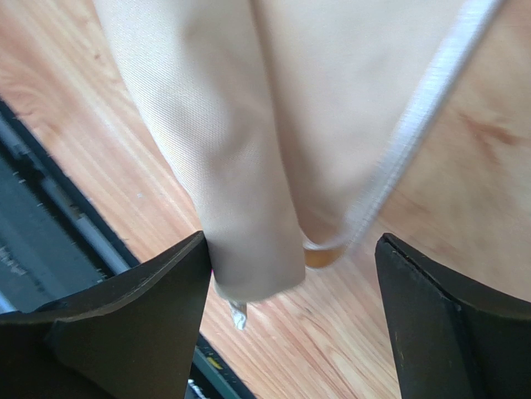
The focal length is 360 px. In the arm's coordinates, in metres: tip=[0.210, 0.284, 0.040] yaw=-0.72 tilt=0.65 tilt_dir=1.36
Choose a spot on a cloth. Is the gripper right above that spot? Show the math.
Cloth: at (287, 107)
Going straight down, the gripper lands at: (295, 236)
Error right in the picture: about -0.012 m
Error up in the picture: about 0.052 m
Picture right, in the arm's axes = (cos(yaw), sin(yaw)) = (cos(-0.72), sin(-0.72)) = (0.752, -0.659)
Picture up, in the arm's axes = (-sin(yaw), cos(yaw)) = (0.659, 0.752)
Move = error right * picture right + error up * picture up = -0.012 * (0.752, -0.659) + 0.052 * (0.659, 0.752) = (0.025, 0.047) m
Target = tip + move = (0.210, 0.284) + (0.025, 0.047) = (0.235, 0.331) m
Distance to move = sqrt(0.025^2 + 0.047^2) = 0.053 m
Lined up (within 0.02 m)? 0.053 >= 0.02, so no
